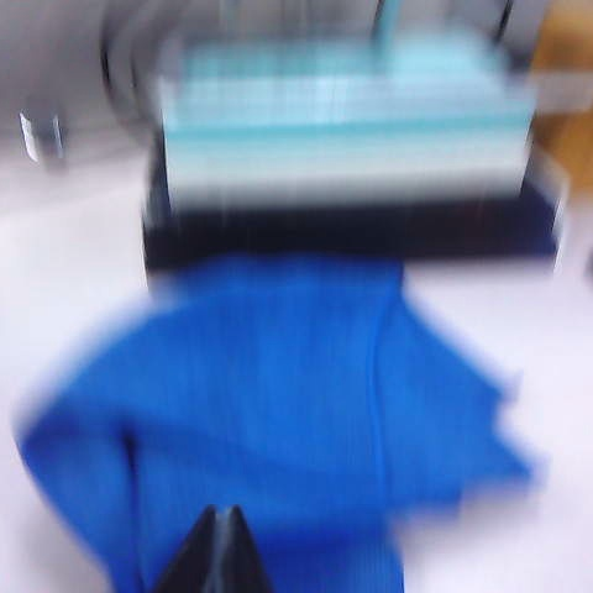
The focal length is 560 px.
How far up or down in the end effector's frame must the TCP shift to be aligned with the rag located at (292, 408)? 0.120 m down
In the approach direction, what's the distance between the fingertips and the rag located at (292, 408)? 0.155 m
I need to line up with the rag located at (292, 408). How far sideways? 0.015 m right
